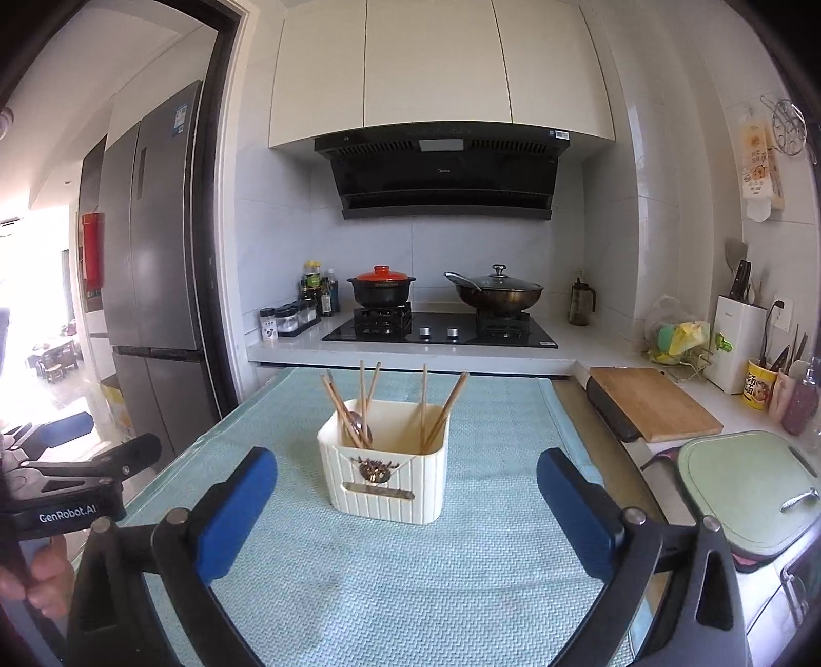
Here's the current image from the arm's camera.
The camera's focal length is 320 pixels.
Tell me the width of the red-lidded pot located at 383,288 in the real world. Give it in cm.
Approximately 20.2 cm.
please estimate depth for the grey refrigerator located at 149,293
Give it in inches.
The grey refrigerator located at 149,293 sits about 36.3 in away.
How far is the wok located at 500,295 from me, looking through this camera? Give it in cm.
Around 95.1 cm.
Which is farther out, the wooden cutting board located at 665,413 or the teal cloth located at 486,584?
That would be the wooden cutting board.
